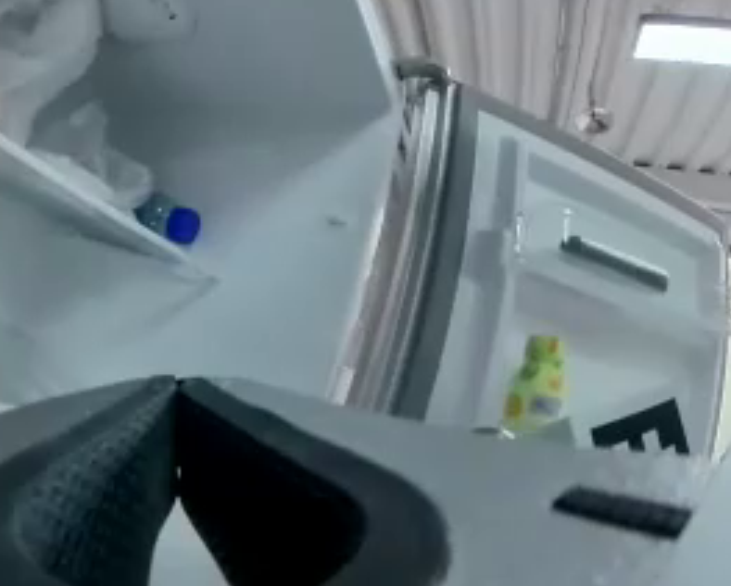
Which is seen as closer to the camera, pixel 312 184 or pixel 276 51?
pixel 276 51

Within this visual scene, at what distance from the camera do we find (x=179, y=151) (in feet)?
1.63

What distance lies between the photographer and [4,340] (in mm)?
446

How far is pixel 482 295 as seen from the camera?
1.364ft

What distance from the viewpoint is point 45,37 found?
9.32 inches

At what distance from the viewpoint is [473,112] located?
17.69 inches

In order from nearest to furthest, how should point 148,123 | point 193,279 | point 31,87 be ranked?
point 31,87 < point 193,279 < point 148,123

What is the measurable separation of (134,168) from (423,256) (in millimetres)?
301

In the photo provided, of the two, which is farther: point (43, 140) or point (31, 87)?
point (43, 140)

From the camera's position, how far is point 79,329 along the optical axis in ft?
1.53

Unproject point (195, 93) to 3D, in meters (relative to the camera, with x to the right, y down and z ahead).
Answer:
(-0.200, -0.251, 0.459)

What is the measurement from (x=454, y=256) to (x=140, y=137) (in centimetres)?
44.9

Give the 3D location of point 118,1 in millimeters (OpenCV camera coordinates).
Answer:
(-215, -277, 285)

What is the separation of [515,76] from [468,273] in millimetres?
2421

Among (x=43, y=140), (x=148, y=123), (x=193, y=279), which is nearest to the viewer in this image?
(x=43, y=140)

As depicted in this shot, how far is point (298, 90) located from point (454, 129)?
0.17 meters

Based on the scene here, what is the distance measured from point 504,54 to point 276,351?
239.3 cm

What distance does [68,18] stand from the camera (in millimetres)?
240

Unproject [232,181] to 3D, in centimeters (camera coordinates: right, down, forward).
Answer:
(-15.2, -13.0, 47.2)

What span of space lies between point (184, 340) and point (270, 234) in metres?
0.15

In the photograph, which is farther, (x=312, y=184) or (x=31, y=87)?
(x=312, y=184)

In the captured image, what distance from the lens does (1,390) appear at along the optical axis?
0.45m

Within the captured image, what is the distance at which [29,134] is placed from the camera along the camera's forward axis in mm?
278
